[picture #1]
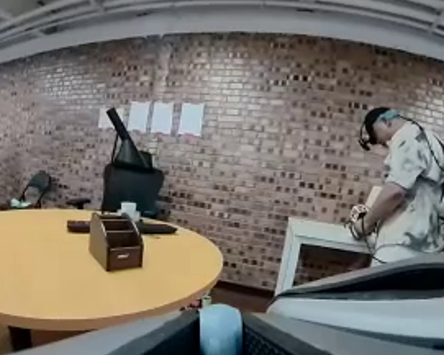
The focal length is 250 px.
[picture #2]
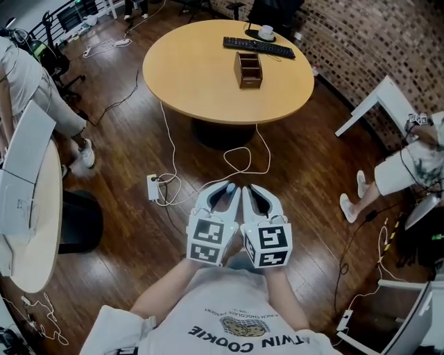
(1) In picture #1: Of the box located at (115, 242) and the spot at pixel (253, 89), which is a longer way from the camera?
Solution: the spot at pixel (253, 89)
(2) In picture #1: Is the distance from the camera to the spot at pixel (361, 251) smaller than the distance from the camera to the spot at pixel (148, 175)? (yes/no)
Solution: yes
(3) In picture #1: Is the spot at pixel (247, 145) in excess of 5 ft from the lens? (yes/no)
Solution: yes
